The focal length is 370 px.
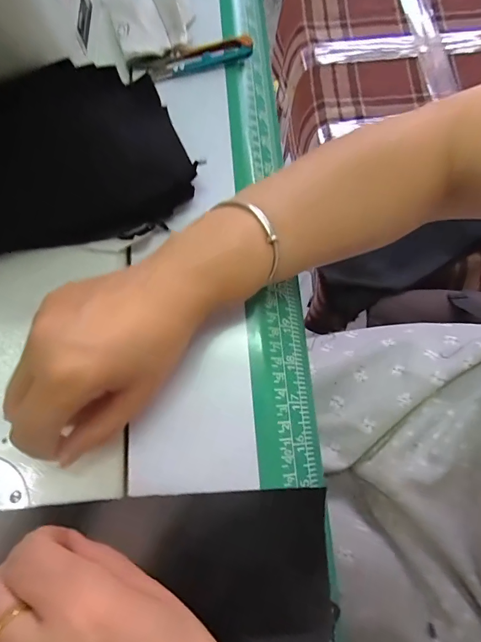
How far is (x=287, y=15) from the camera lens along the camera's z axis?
31.96 inches

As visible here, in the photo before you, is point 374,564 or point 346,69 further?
point 346,69

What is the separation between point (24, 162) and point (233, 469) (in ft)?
0.765

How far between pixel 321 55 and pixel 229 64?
23.34 inches

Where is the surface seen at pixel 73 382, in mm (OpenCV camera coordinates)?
(-75, 28, 163)

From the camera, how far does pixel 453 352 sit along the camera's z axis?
369mm

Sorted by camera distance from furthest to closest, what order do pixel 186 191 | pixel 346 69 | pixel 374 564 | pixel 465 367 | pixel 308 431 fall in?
pixel 346 69 > pixel 465 367 > pixel 374 564 > pixel 186 191 > pixel 308 431

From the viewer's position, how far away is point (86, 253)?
25.3 cm

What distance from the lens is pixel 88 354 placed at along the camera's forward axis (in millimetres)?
167

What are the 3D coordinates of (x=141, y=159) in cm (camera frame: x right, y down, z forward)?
(-6.8, -11.1, 25.0)

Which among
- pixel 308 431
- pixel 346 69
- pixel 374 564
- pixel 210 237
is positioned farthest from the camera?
pixel 346 69

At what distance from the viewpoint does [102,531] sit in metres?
0.199

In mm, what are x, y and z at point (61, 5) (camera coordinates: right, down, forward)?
(-121, -213, 248)

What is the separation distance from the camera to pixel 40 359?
0.163m

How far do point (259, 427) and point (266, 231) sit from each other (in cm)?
11.5

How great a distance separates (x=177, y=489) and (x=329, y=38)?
860 millimetres

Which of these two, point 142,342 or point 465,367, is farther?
point 465,367

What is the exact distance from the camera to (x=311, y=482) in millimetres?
224

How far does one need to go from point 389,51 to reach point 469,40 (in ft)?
0.525

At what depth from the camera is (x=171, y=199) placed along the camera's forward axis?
258mm

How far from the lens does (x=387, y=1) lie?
808 millimetres

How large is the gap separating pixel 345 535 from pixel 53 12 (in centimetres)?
44.9

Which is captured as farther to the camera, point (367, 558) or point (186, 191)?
point (367, 558)
